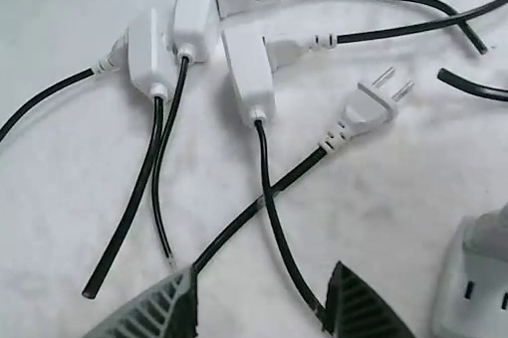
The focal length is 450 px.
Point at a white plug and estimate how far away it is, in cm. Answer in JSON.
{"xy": [248, 64], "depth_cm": 22.5}
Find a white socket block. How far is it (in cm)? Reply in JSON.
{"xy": [195, 25], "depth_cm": 24.9}
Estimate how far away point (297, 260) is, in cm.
20.9
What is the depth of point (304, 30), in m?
0.257
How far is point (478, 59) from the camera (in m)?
0.218
